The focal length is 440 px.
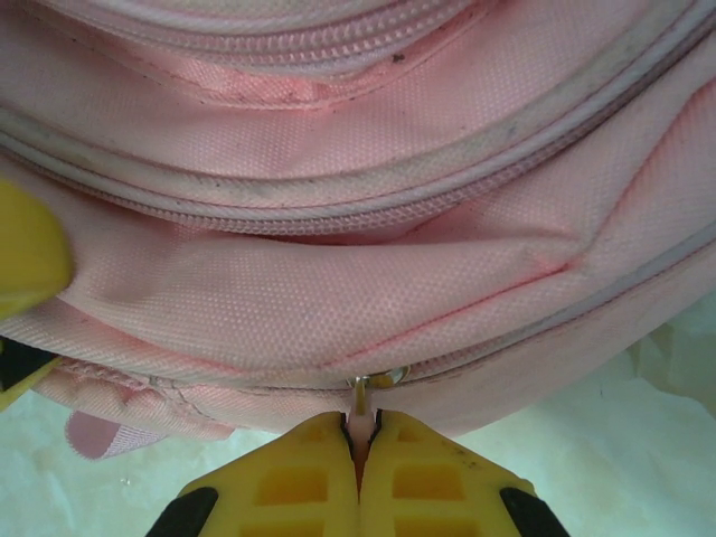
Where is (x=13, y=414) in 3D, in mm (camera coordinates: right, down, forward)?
(-176, 72, 222)

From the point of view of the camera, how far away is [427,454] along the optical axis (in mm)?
72

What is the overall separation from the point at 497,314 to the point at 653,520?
116 mm

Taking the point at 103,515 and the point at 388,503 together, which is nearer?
the point at 388,503

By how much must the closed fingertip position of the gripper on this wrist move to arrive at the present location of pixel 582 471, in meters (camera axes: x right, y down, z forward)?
(0.077, 0.033, 0.057)

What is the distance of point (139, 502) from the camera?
19.7cm

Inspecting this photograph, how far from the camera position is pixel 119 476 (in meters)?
0.202

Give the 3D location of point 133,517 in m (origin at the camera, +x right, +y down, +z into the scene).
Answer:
(-0.102, 0.111, 0.197)

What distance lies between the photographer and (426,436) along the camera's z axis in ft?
0.258

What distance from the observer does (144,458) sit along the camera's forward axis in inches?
7.82

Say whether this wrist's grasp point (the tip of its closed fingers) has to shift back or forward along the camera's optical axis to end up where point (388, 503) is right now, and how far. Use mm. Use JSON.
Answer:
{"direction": "back", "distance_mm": 34}

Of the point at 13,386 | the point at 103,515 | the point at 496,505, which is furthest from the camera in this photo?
the point at 103,515

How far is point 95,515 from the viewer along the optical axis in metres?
0.203

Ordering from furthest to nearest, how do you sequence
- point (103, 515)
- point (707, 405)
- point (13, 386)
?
point (103, 515) > point (707, 405) > point (13, 386)

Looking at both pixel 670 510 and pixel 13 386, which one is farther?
pixel 670 510

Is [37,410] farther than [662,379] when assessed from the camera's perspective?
Yes

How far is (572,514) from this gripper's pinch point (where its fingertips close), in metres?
0.104

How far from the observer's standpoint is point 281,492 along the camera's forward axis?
0.070m

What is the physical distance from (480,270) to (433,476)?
0.126ft

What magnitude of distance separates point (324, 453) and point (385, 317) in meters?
0.027

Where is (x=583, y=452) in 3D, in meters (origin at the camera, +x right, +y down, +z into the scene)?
(0.078, 0.062, 0.151)

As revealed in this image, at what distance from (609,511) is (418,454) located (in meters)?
0.117

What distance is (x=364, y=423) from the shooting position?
3.25 inches

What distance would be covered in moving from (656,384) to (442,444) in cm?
11.2

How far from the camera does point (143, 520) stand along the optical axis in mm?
196

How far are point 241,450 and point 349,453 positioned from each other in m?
0.130

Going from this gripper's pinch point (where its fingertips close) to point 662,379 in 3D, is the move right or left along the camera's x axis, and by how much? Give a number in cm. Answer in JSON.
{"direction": "right", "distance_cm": 10.2}
